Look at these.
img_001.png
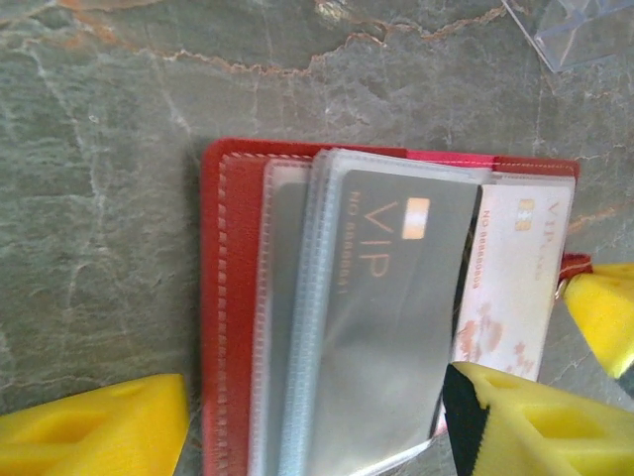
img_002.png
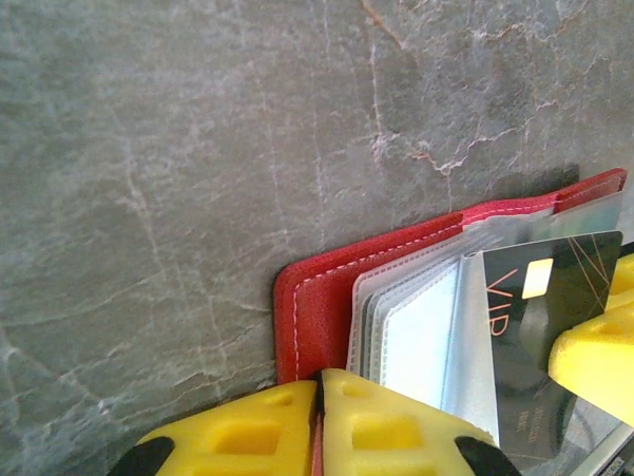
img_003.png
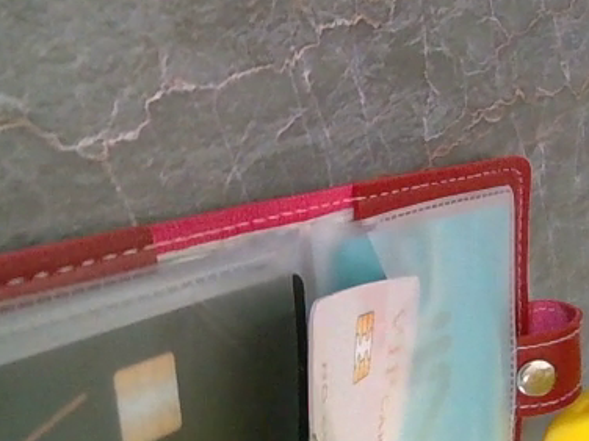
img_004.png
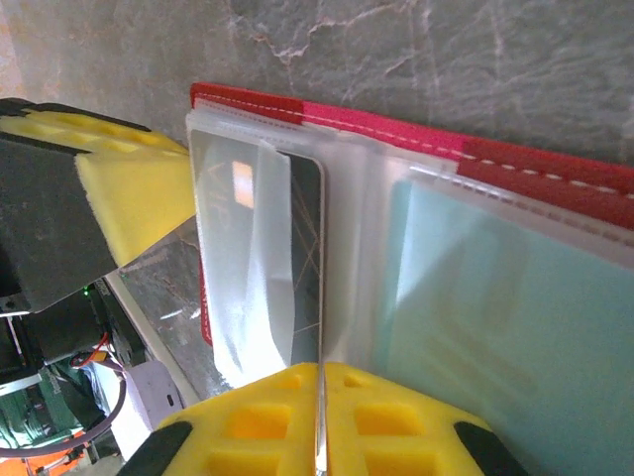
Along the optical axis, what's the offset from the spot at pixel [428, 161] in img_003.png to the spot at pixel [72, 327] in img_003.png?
about -5.2 centimetres
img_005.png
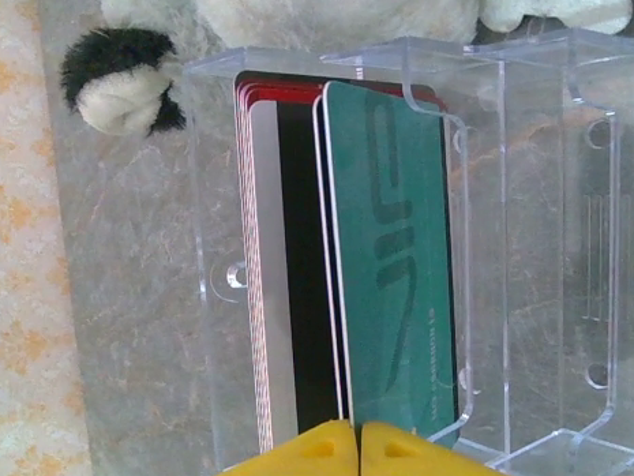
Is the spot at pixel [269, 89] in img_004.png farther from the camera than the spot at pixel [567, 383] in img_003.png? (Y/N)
N
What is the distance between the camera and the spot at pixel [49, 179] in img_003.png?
about 8.0 centimetres
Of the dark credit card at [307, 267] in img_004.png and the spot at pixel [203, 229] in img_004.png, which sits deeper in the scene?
the spot at pixel [203, 229] in img_004.png
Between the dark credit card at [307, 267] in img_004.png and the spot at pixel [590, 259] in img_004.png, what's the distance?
about 5.7 centimetres
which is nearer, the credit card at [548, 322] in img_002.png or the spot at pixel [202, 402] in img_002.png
the spot at pixel [202, 402] in img_002.png
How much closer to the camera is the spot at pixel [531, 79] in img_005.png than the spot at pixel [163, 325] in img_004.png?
9.6 centimetres
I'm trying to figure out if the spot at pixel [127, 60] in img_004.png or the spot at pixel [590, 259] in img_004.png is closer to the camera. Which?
the spot at pixel [590, 259] in img_004.png
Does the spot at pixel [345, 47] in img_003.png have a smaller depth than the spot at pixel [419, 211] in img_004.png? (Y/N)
N
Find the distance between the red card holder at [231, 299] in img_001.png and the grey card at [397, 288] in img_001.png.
about 4.3 centimetres
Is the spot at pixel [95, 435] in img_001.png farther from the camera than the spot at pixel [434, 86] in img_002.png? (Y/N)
N
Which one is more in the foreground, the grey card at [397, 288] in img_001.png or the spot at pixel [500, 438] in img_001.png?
the spot at pixel [500, 438] in img_001.png
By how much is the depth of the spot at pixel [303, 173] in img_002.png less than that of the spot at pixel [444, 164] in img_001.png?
3.7 centimetres
